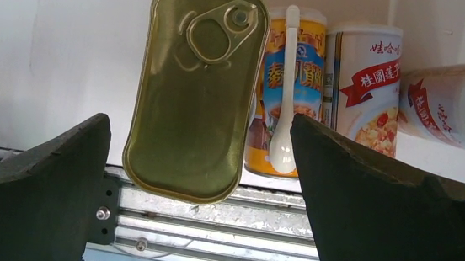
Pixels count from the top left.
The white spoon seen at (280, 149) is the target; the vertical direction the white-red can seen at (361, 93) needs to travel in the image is down.
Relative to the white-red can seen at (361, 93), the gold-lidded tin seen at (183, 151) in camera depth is closer.
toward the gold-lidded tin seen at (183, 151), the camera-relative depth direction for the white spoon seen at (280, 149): closer
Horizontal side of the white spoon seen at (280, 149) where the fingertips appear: left
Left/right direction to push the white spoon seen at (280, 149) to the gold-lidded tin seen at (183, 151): left.
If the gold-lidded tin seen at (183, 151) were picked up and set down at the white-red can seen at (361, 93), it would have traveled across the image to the right.
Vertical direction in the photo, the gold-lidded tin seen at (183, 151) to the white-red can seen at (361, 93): up.
